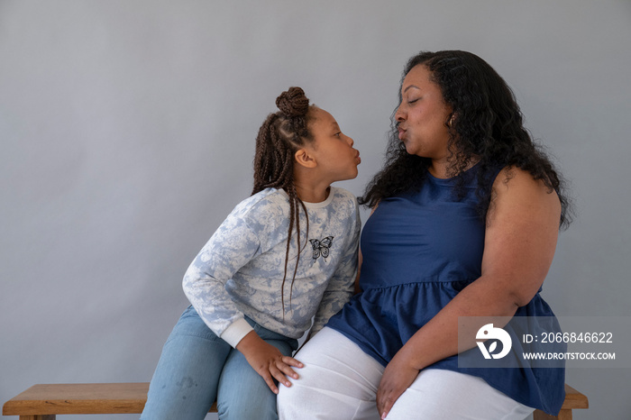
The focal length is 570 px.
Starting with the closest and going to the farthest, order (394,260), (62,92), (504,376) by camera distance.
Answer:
(504,376)
(394,260)
(62,92)

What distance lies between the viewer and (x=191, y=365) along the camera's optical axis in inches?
60.6

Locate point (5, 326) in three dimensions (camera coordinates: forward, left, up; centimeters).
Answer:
(235, 128, -48)

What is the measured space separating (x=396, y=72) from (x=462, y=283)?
3.72ft

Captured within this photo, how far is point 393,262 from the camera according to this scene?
1.70 meters

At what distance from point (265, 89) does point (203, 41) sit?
324mm

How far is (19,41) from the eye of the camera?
2305 millimetres

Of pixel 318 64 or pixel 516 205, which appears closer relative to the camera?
pixel 516 205

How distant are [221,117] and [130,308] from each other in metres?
0.89

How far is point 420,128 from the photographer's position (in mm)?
1751

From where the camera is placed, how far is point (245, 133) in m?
2.38

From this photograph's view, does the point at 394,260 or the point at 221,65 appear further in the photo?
the point at 221,65

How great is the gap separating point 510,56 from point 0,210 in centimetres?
221

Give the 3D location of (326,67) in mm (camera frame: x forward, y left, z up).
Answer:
(2377, -47, 600)

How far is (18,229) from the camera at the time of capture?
233 centimetres

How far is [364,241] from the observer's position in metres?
1.83

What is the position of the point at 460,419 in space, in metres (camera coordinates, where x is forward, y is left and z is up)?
(1.36, -0.35, -0.50)

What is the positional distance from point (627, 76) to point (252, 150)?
1599 millimetres

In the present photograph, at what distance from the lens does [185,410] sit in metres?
1.48

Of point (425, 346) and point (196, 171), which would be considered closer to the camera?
point (425, 346)

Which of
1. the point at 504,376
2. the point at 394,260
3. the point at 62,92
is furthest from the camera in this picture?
the point at 62,92

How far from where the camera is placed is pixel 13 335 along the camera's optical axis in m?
2.36

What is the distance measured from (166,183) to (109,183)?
23 centimetres
